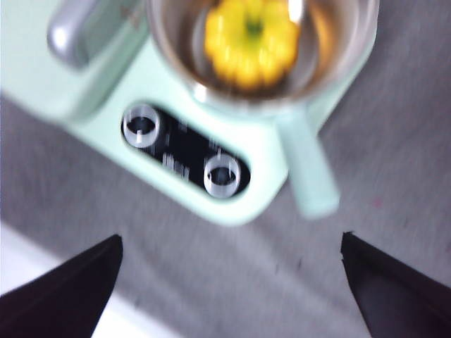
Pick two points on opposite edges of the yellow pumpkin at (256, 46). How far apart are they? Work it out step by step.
True span: about 7.4 cm
Endpoints: (204, 46), (298, 46)
Span in the image = 298 - 204 = 94 px
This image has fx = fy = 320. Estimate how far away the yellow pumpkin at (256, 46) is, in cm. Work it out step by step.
Distance = focal length * true span / span in the image = 320 * 7.4 / 94 = 25.2 cm
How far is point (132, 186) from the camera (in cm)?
35.5
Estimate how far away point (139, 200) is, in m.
0.354
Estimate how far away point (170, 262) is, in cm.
35.3
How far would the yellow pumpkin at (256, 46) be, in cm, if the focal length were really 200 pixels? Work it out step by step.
Distance = focal length * true span / span in the image = 200 * 7.4 / 94 = 15.7 cm
